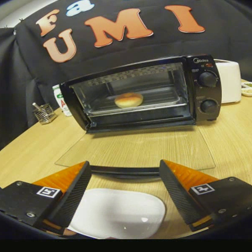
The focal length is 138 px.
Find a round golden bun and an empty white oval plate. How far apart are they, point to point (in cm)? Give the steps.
Round golden bun: pixel (128, 100), depth ≈ 32.4 cm
Empty white oval plate: pixel (120, 213), depth ≈ 13.8 cm
Gap across the image ≈ 19.3 cm
Depth gap = 32.4 - 13.8 = 18.6 cm
Distance = sqrt(gap across the image^2 + depth gap^2) = sqrt(19.3^2 + 18.6^2) = 26.8 cm
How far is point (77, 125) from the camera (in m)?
0.500
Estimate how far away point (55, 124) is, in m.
0.599
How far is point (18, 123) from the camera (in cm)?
88.3
